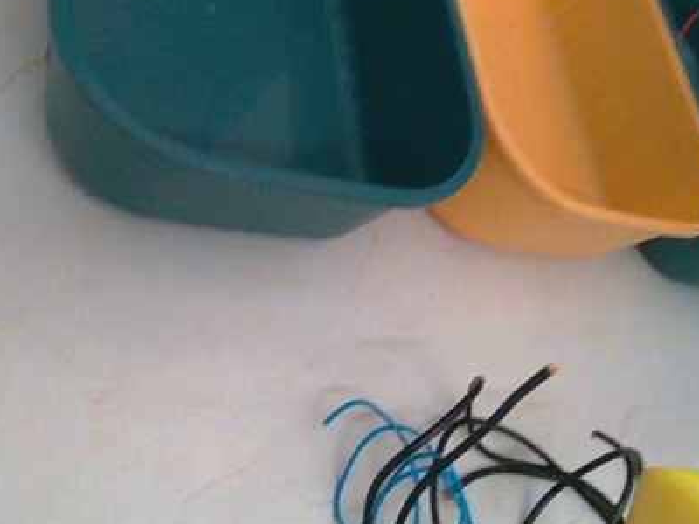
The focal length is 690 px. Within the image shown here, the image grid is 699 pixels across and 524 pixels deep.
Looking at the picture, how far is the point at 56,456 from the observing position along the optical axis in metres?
0.201

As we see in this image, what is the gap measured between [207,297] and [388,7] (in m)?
0.162

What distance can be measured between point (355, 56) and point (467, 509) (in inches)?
8.15

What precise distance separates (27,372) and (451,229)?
0.656 feet

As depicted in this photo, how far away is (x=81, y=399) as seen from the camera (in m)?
0.211

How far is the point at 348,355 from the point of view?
0.277 metres

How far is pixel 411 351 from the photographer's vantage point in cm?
29.6

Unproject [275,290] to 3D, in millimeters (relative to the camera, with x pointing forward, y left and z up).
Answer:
(268, 29, -11)

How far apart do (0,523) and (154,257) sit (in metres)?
0.099

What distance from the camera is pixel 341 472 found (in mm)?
256

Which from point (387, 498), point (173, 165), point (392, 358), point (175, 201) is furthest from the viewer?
point (392, 358)

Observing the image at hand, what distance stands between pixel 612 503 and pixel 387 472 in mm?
140

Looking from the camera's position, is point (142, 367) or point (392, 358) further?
point (392, 358)

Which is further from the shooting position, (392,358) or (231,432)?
(392,358)

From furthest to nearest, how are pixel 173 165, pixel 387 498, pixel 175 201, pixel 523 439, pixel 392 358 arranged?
pixel 523 439
pixel 392 358
pixel 387 498
pixel 175 201
pixel 173 165

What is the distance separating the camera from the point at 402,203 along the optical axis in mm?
231

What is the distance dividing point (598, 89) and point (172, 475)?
331 millimetres

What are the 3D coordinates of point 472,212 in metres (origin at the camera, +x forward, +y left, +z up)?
(0.312, -0.054, 0.022)

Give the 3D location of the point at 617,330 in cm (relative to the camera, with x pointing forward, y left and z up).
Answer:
(38.2, -14.1, -3.6)

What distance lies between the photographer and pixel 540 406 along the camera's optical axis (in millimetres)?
328

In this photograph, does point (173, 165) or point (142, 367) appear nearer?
point (173, 165)

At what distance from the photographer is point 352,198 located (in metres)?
0.221

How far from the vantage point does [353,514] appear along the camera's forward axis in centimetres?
25.2
